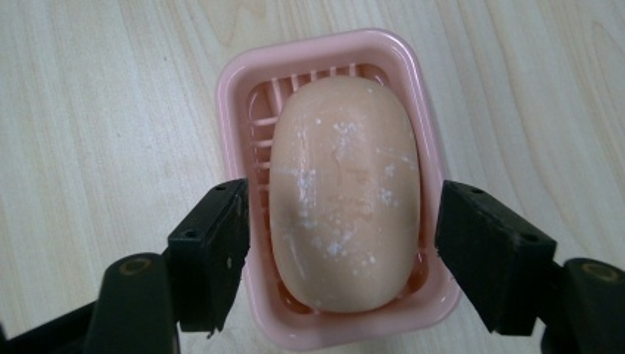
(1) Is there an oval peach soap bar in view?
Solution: yep
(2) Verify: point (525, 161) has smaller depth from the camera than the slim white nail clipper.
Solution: not in view
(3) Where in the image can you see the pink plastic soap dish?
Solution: (236, 89)
